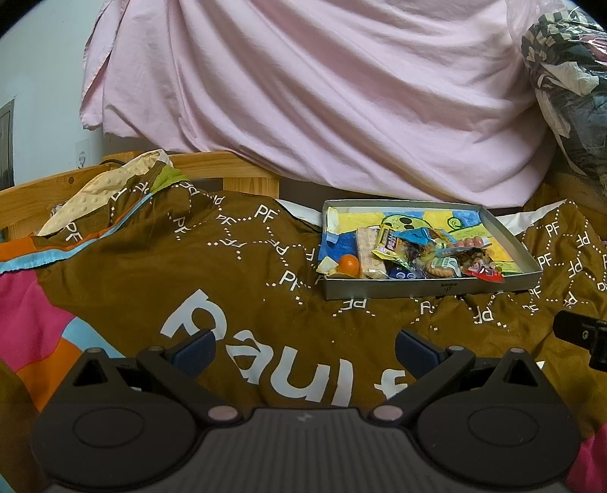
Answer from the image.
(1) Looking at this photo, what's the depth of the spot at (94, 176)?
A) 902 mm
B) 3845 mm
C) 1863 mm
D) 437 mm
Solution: D
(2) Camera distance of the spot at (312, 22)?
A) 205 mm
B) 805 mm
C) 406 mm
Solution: C
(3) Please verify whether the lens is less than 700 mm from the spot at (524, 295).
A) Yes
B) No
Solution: A
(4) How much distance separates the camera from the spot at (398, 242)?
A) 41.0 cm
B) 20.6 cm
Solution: A
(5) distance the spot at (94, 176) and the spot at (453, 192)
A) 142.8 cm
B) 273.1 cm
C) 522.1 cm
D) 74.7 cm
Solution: D
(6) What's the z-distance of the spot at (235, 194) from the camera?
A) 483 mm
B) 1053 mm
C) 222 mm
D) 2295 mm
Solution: A
